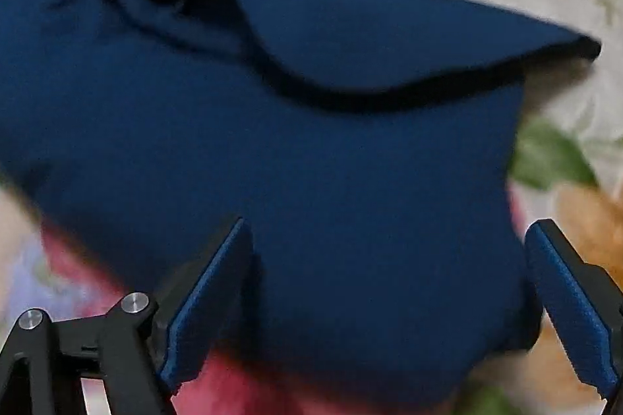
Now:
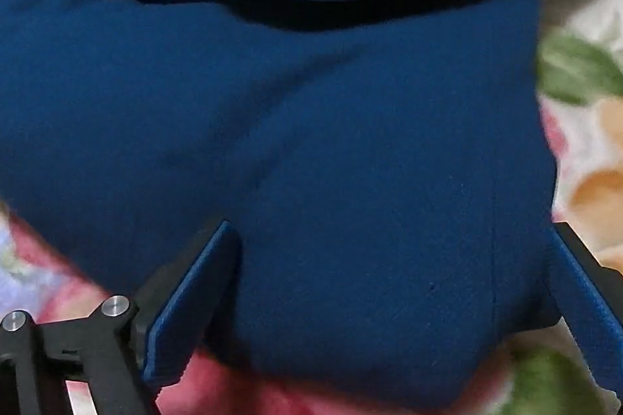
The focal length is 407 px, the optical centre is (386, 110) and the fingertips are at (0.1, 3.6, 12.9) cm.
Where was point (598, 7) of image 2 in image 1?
[575, 95]
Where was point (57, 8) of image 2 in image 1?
[87, 36]
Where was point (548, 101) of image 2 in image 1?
[515, 184]
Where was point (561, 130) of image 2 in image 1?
[522, 211]
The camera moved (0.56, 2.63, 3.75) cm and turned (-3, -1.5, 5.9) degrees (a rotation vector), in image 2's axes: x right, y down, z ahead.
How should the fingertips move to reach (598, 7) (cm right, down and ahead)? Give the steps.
Same point in image 1: (575, 95)
Lens distortion: too large to triangulate
Depth ≈ 22.8 cm
Right of the camera ≈ 13.5 cm
Down from the camera ≈ -6.6 cm
From the fingertips = (right, down, depth) - fingertips = (13.5, -6.6, 22.8) - (0.1, 3.6, 12.9) = (13.4, -10.2, 9.9) cm
Between the fingers? no
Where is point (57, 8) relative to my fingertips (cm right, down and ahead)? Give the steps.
Same point in image 1: (87, 36)
Lens distortion: too large to triangulate
Depth ≈ 18.6 cm
Right of the camera ≈ -20.7 cm
Down from the camera ≈ -6.4 cm
From the fingertips = (right, down, depth) - fingertips = (-20.7, -6.4, 18.6) - (0.1, 3.6, 12.9) = (-20.8, -10.0, 5.7) cm
Between the fingers? no
